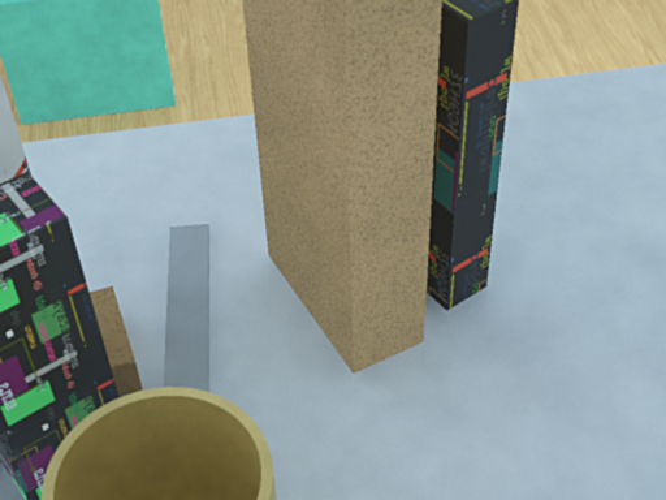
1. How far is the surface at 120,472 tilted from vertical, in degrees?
0
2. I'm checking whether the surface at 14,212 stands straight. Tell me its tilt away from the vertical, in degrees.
90
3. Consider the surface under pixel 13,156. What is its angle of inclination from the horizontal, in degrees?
90
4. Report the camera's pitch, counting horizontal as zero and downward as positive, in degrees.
45
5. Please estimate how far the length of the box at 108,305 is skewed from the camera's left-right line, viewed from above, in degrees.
70
